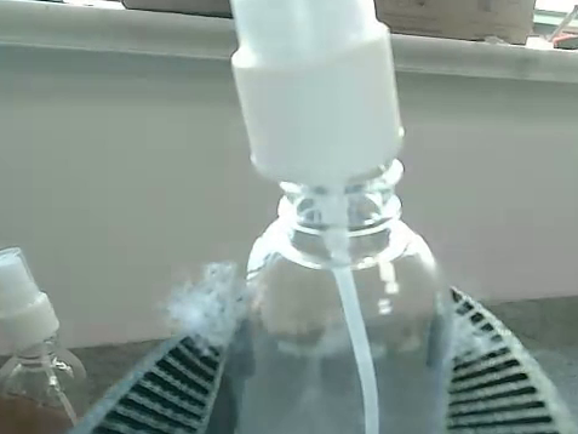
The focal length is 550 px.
Question: I'd like the distance from the camera to point (345, 423). I need it in cm.
Answer: About 10.6 cm from the camera.

Question: How do point (452, 343) and point (436, 130) compare, which is closer to the camera?
Answer: Point (452, 343) is closer.

Question: Give the depth of point (551, 143) relative to the camera. I need it in cm.
Answer: Close to 55.1 cm.

Question: How much distance separates the camera from point (349, 241), in cm?
Answer: The camera is 9.8 cm from point (349, 241).

Question: What's the range from the camera to point (10, 92), in cm?
Answer: Depth: 38.9 cm.

Question: What's the camera depth reading for point (73, 95), in cm?
Answer: The depth is 40.2 cm.

Question: how far is point (551, 143) from point (10, 92) in real life
I need it in cm.
Answer: Around 48.8 cm.

